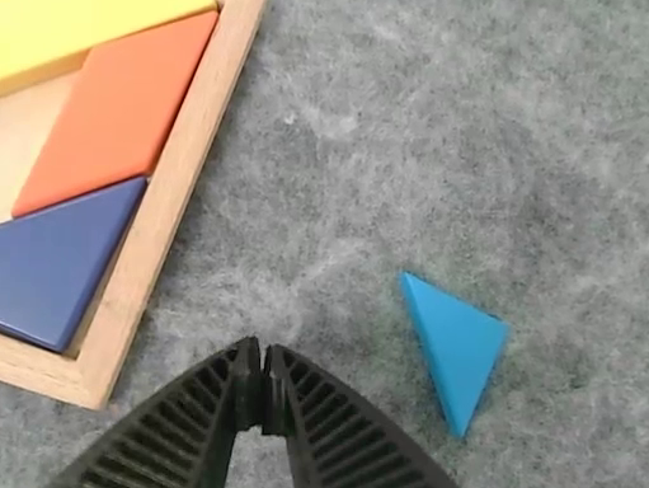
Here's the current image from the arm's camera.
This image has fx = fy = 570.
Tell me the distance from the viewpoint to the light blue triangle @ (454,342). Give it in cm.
16.4 centimetres.
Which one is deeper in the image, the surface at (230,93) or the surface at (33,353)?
The surface at (230,93).
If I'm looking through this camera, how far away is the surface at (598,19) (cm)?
19.5 centimetres.
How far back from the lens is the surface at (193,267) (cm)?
15.7 centimetres.
